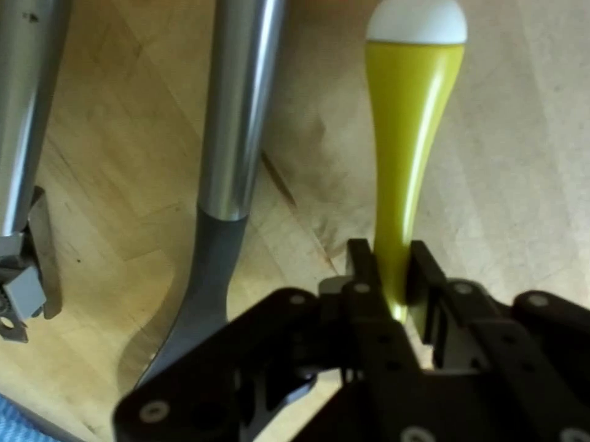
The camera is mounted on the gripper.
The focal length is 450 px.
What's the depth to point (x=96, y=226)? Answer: 205 mm
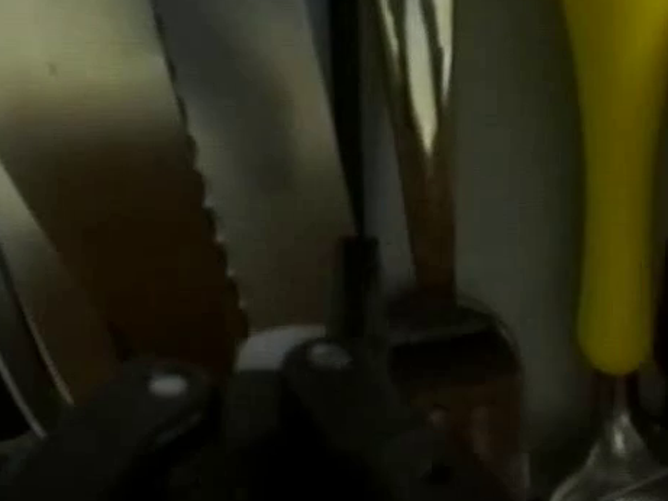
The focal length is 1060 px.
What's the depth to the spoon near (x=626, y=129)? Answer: 188 mm
